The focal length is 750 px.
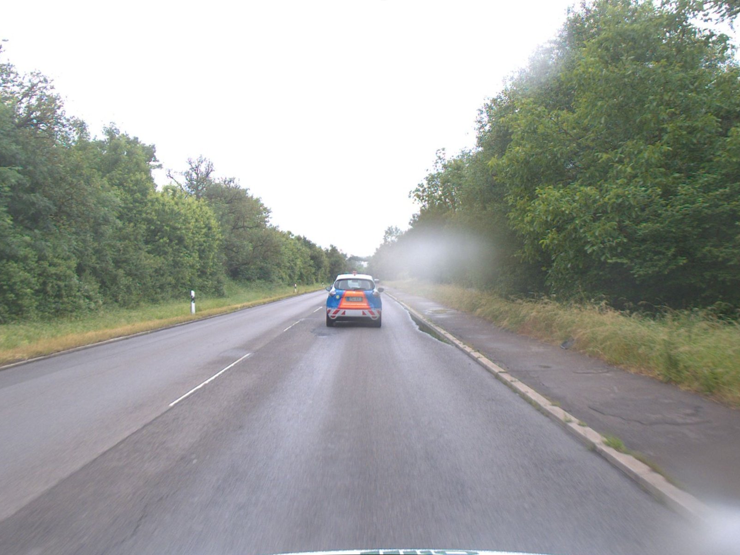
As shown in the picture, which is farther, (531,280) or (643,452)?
(531,280)

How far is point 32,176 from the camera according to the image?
2556 cm

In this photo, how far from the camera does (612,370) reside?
11.3 m

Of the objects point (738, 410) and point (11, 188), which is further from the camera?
point (11, 188)

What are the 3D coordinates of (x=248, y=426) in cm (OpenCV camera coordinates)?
(-122, 142, 748)

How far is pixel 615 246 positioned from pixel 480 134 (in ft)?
35.8

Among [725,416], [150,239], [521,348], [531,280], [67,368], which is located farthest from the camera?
[150,239]

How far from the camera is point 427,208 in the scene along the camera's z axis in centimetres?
7751

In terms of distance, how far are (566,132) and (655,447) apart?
14.2 metres

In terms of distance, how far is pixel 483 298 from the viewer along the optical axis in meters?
26.1

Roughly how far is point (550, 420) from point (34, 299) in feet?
65.5

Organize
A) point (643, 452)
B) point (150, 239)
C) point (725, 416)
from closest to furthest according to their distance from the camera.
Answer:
point (643, 452)
point (725, 416)
point (150, 239)

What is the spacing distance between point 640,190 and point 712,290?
100 inches

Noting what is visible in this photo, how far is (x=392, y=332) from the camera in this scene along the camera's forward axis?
2017 cm

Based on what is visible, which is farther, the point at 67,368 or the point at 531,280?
the point at 531,280

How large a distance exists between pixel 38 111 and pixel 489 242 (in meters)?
16.3

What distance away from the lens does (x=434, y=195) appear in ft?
225

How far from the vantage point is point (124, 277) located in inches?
1295

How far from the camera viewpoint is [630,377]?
10.6 m

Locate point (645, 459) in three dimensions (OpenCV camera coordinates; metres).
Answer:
(2.17, 1.36, 5.85)

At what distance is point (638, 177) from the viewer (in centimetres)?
1620

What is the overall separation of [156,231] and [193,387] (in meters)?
33.8

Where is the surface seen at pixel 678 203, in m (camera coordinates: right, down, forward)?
(7.13, -1.63, 17.14)
